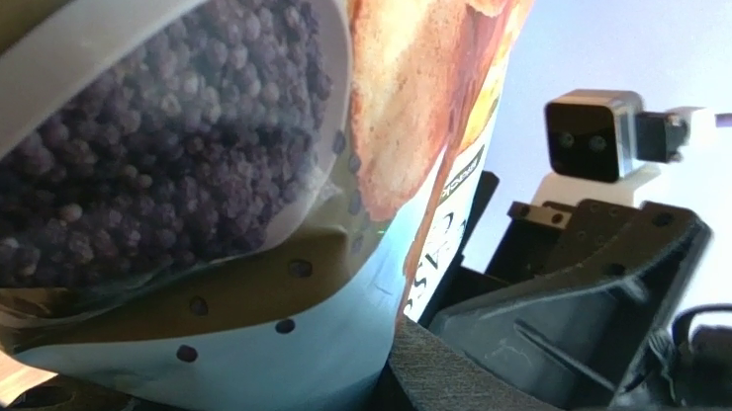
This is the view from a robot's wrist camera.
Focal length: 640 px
Sideways adjustment for the bag @ column 415, row 22 (m)? Right: 0.016 m.
